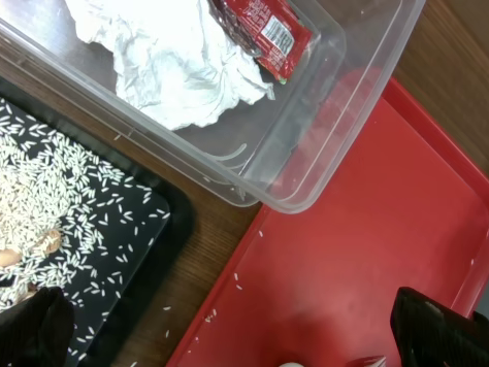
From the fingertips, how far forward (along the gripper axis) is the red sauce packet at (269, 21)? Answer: Approximately 22.5 cm.
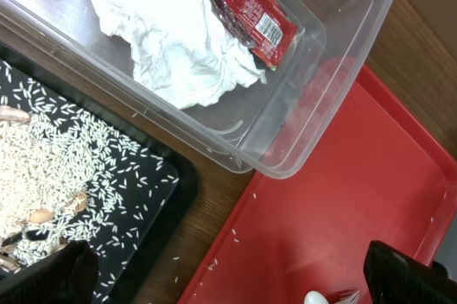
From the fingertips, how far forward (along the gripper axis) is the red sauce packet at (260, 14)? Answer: Approximately 22.5 cm.
